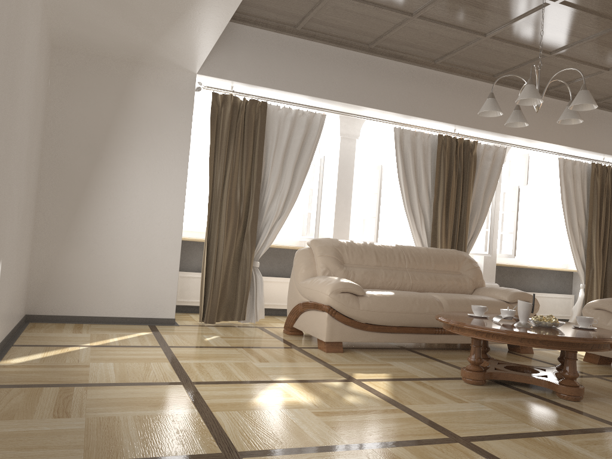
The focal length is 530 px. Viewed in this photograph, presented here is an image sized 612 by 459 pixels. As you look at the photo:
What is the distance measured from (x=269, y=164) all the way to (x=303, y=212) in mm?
995

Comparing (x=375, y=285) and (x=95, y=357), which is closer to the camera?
(x=95, y=357)

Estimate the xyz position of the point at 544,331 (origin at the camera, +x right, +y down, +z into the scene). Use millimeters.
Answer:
(1407, 604, 3124)

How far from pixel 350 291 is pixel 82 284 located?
227 cm

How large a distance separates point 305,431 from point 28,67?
270 cm

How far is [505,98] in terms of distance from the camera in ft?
20.3

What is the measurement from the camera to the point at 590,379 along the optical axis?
3.82 m

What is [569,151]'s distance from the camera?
6788 mm

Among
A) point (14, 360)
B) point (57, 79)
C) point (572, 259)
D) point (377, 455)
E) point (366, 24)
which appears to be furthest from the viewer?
point (572, 259)

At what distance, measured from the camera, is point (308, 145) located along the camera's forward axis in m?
5.47

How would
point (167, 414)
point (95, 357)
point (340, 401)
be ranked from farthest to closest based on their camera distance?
point (95, 357) > point (340, 401) > point (167, 414)

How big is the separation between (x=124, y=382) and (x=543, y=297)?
20.7 ft

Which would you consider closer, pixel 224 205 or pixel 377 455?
pixel 377 455

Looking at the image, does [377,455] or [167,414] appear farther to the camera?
[167,414]

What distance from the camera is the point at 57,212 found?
14.5ft

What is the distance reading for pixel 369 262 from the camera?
484 cm

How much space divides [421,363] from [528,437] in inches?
59.9

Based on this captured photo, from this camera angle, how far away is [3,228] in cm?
291

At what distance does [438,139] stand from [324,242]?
2103 millimetres

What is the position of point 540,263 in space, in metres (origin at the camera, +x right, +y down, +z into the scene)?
(3.40, 0.50, 7.67)

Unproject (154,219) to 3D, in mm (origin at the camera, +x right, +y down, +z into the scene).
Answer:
(-1348, -88, 4716)

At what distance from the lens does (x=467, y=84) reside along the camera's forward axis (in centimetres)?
599

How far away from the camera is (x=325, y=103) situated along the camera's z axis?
5.48 metres
